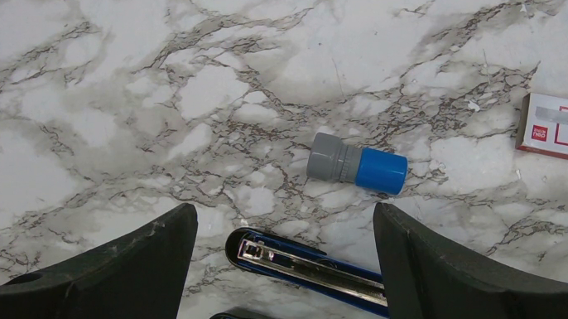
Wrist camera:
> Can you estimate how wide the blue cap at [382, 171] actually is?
3 centimetres
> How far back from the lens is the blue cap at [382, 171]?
24 centimetres
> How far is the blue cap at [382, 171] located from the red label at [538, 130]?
11 centimetres
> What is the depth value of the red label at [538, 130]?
24 centimetres
